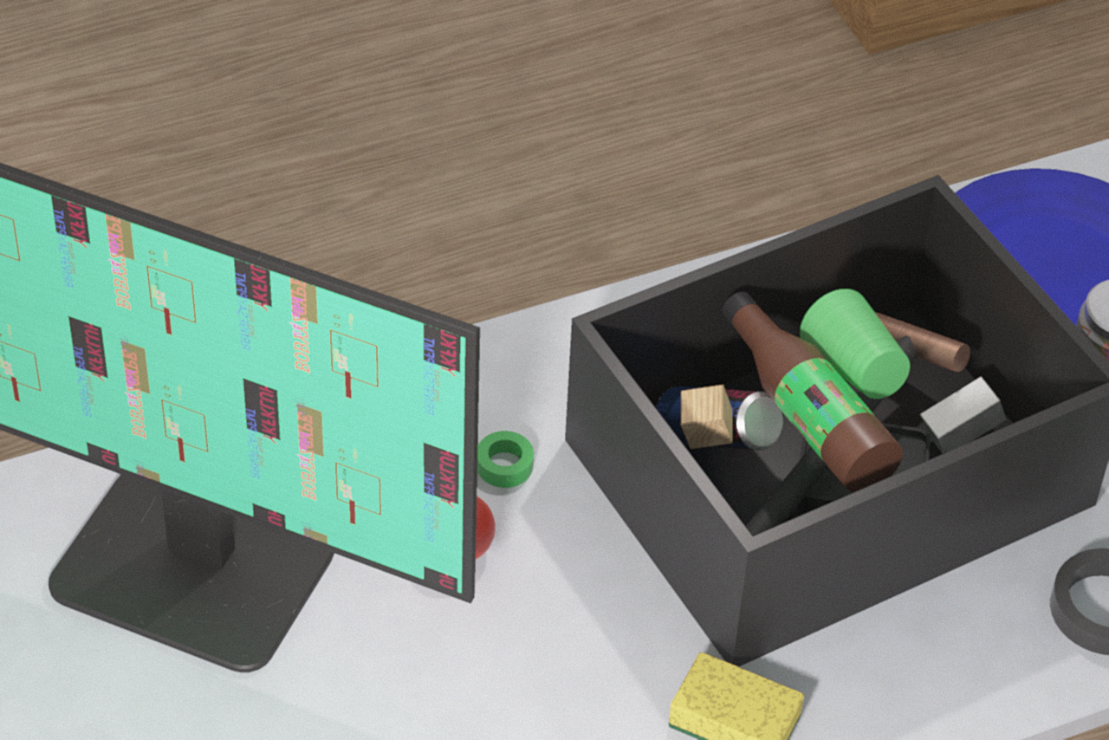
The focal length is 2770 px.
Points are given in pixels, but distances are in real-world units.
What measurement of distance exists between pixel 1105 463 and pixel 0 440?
5.297 ft

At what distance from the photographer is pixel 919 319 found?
2731mm

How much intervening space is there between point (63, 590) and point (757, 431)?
63.7 cm

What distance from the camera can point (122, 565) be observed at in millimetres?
2489

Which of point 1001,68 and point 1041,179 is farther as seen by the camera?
point 1001,68

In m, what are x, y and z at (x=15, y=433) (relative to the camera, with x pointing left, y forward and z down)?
(0.478, 2.455, 0.056)

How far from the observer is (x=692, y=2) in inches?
165.72

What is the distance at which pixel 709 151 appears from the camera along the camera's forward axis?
3.994 metres

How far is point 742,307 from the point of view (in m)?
2.539

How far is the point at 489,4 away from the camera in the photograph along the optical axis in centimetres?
419.0

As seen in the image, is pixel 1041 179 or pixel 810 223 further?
pixel 810 223

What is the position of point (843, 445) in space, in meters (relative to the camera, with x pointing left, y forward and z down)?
(-0.251, 2.410, 0.066)

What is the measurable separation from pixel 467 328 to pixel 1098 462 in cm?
71.6

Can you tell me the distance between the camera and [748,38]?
4.159m

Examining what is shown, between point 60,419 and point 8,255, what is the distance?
19.6cm

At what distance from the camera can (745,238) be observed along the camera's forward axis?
388.0 centimetres
